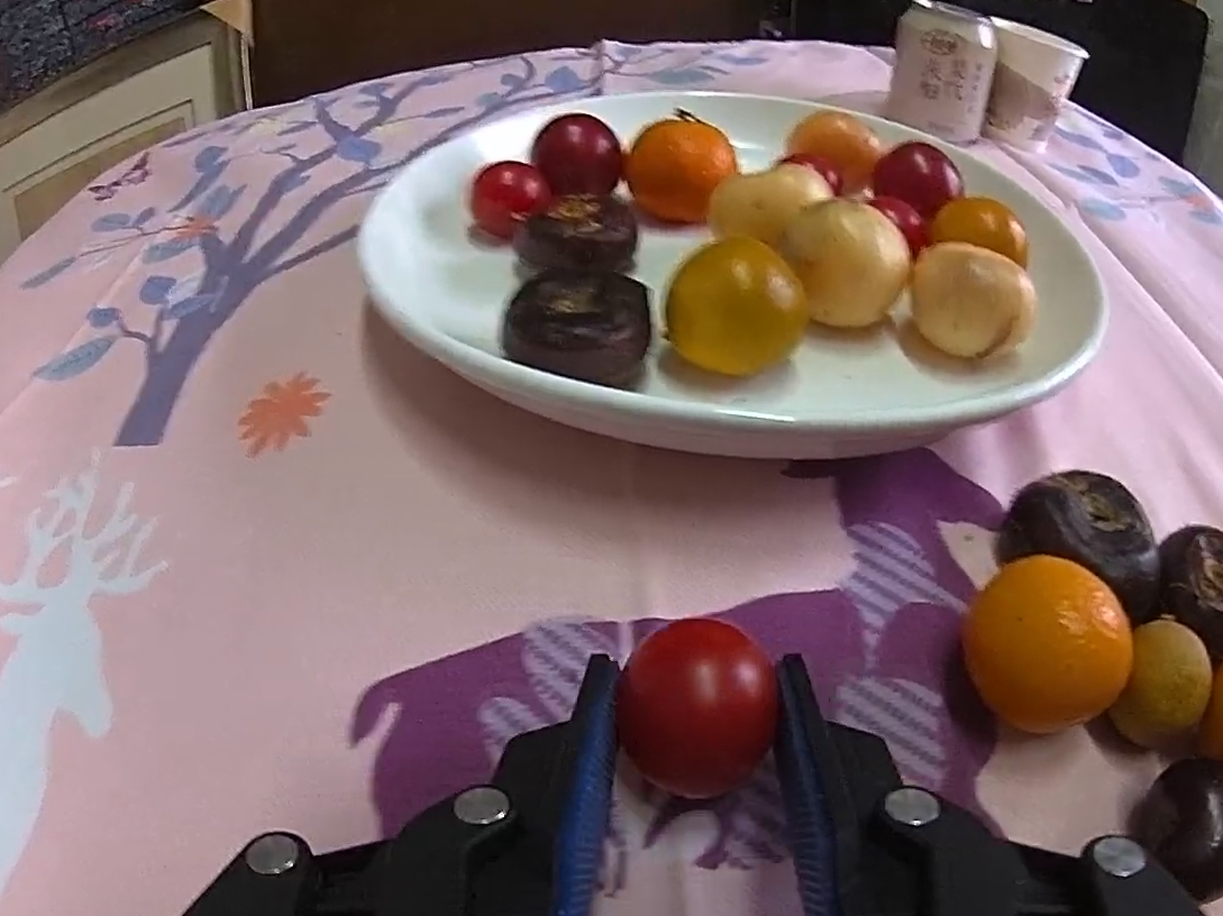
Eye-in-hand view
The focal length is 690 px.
<question>If the paper cup were knocked straight sideways toward the farther of the photo's left and right edges, which edge would it head for, left or right?</question>
<answer>left</answer>
<question>Suppose a camera move to centre the white plate seen at [874, 367] is too large. Which side of centre will the white plate seen at [874, 367] end up on, right or left?</question>
<answer>left</answer>
<question>If the red tomato seen at [700, 692] and the paper cup were lined up directly in front of the lens without changing how far each is from it, which would stay fully visible, the paper cup or the red tomato seen at [700, 692]?</question>
<answer>the red tomato</answer>
<question>To pass between the red tomato seen at [700, 692] and the paper cup without going around either, which side of the red tomato seen at [700, 692] should the fingers skim past, left or right?</question>
<answer>right</answer>
